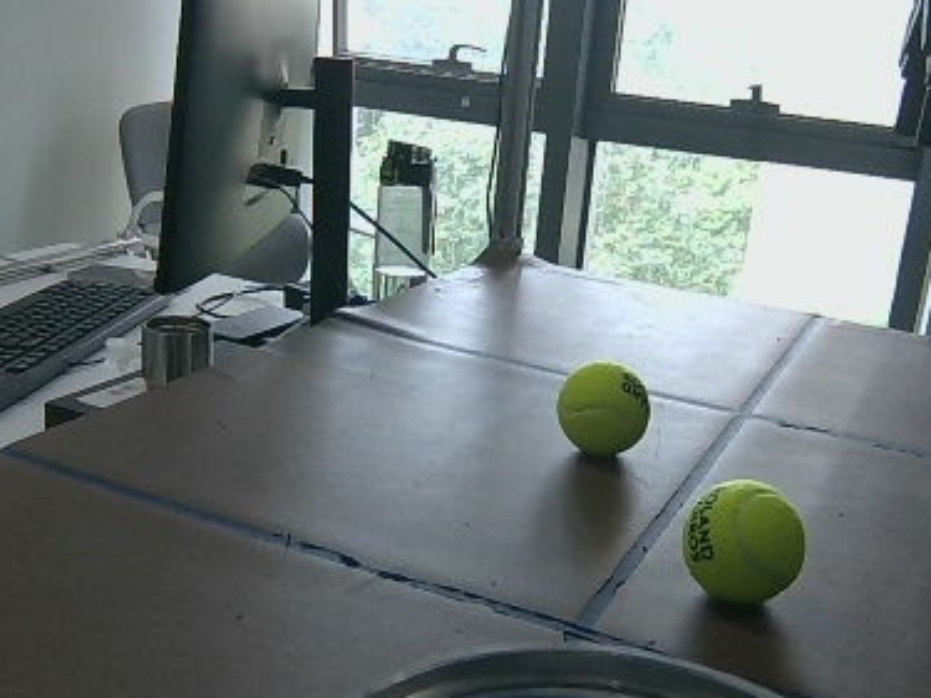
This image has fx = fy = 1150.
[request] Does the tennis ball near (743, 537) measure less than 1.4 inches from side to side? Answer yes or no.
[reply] No.
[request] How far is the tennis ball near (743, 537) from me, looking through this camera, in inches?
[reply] 24.2 inches.
